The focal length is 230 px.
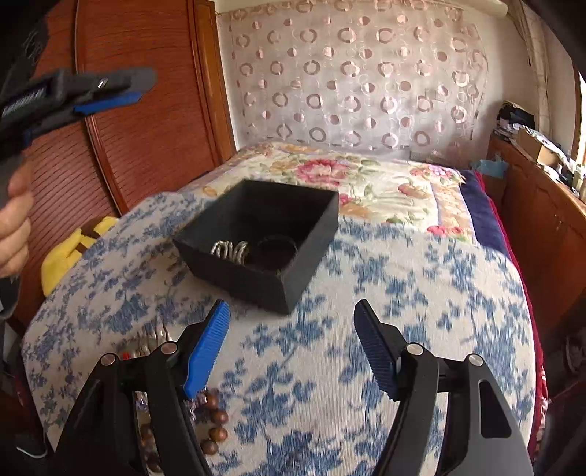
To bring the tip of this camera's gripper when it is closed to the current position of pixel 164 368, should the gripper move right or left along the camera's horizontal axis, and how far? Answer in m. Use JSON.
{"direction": "left", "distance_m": 0.044}

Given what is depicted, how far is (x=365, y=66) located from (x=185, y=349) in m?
2.030

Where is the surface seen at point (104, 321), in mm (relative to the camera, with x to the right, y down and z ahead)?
(-227, 91, 193)

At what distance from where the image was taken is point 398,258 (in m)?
0.226

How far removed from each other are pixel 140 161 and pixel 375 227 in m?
1.023

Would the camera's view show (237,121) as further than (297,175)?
Yes

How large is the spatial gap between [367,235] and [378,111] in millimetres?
1810

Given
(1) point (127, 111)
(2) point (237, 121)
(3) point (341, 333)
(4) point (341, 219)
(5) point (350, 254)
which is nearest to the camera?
(3) point (341, 333)

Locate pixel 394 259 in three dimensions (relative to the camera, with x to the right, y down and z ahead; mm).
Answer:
(111, 14, 225)

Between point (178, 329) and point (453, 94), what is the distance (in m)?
2.126

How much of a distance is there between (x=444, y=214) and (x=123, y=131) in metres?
1.372

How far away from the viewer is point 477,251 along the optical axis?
0.214 meters

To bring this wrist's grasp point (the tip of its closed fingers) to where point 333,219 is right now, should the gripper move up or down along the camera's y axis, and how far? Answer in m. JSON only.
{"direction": "up", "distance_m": 0.065}

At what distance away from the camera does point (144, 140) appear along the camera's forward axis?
2.595 feet

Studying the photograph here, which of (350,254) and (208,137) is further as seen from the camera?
(208,137)

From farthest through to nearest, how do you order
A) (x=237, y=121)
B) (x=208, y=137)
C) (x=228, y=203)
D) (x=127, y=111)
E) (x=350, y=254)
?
(x=237, y=121) > (x=208, y=137) > (x=127, y=111) > (x=228, y=203) > (x=350, y=254)

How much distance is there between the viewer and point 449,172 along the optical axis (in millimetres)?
985

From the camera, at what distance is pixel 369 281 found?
8.25 inches

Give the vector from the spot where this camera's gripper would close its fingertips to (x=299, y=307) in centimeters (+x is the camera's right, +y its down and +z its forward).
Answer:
(0.6, 1.7, 6.9)

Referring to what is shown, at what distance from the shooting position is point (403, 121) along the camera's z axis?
150.6 cm

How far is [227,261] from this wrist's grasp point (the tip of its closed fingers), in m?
0.070

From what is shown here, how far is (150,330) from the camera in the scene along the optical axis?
7.33 inches

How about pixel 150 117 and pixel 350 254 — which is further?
pixel 150 117

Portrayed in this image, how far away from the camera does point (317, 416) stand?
0.409 ft

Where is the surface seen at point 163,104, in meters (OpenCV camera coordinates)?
(-0.630, -0.701, 0.810)

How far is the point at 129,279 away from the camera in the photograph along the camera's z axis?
0.795ft

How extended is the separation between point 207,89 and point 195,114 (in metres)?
0.188
